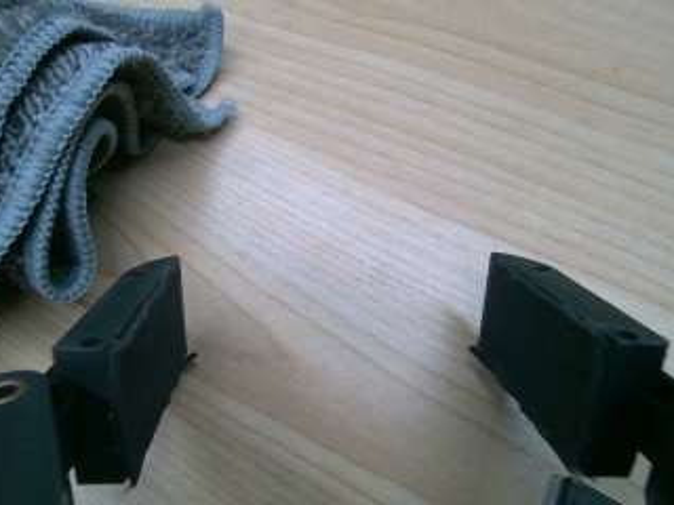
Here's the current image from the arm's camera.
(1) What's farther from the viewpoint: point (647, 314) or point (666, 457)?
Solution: point (647, 314)
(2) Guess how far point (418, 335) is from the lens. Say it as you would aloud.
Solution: eleven centimetres
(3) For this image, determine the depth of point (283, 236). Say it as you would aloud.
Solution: twelve centimetres
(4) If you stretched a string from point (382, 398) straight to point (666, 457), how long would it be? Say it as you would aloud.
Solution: five centimetres
